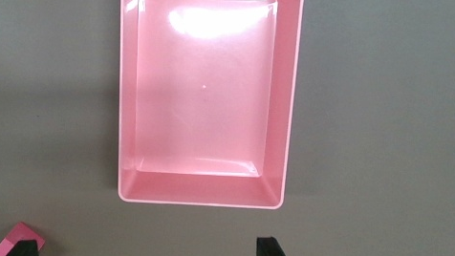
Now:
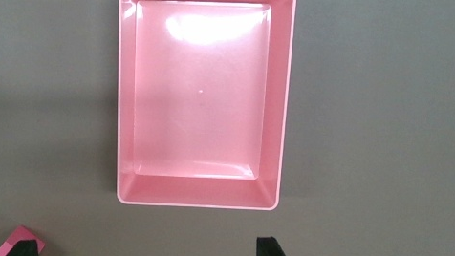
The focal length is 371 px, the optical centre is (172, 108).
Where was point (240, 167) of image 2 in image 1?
[244, 164]
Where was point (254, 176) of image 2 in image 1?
[258, 173]
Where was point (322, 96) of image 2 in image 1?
[329, 93]
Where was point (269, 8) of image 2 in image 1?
[275, 1]
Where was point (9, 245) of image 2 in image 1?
[9, 242]
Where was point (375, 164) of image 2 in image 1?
[382, 162]
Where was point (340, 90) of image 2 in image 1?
[347, 86]
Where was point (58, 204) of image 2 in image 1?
[58, 201]
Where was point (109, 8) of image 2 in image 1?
[110, 0]
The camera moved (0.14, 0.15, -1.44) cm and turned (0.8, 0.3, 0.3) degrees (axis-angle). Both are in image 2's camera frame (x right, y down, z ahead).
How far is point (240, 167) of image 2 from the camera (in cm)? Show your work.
In image 1: (244, 164)
Lens distortion: small
Corrected for the turn = (244, 164) rotated by (-0.8, -0.3, -0.3) degrees = (242, 169)
Disparity in x = 242 - 240 = 2 px, too small to triangulate
Depth by eye ≈ 64.2 cm
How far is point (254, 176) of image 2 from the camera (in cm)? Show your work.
In image 1: (258, 173)
Lens distortion: small
Corrected for the turn = (258, 173) rotated by (-0.8, -0.3, -0.3) degrees = (257, 178)
Disparity in x = 257 - 254 = 3 px, too small to triangulate
Depth by eye ≈ 64.3 cm
